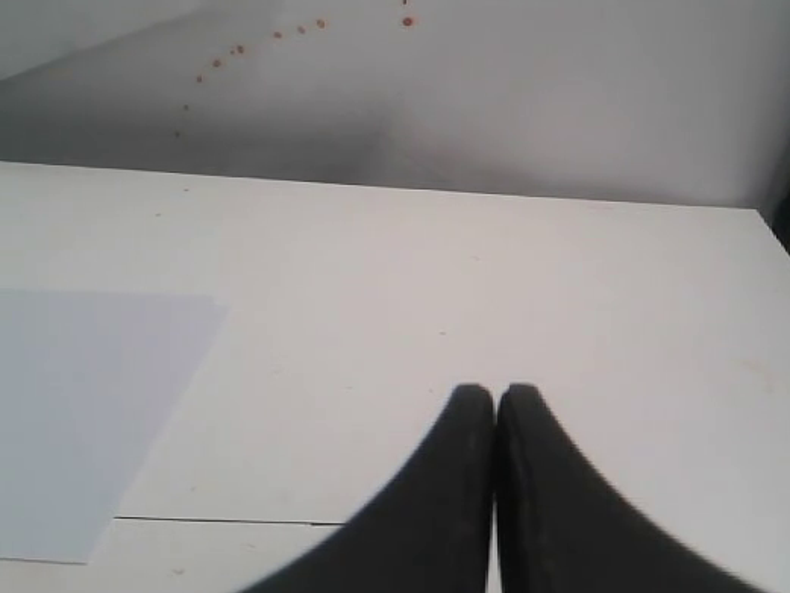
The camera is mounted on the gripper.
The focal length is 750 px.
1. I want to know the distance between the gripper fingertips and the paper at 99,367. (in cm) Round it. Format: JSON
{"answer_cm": 41}
